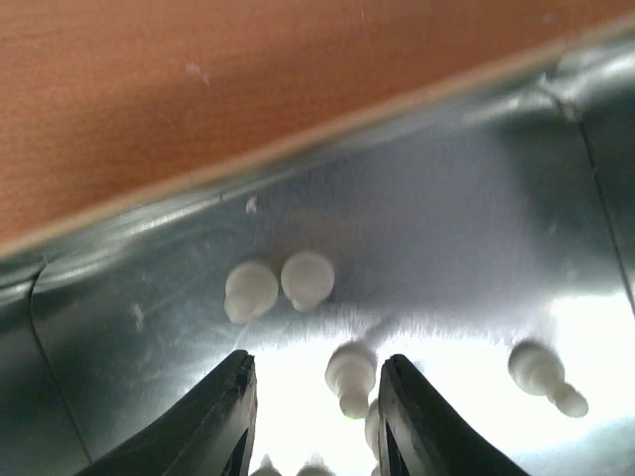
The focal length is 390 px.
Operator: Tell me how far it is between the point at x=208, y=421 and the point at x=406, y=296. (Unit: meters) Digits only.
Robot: 0.07
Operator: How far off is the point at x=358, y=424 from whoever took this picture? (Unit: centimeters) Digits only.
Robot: 12
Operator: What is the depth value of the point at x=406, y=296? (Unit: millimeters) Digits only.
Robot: 120
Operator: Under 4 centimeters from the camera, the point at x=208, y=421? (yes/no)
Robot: no
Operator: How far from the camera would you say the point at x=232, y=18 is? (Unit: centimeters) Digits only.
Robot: 12
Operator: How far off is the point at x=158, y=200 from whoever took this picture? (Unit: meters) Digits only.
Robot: 0.07
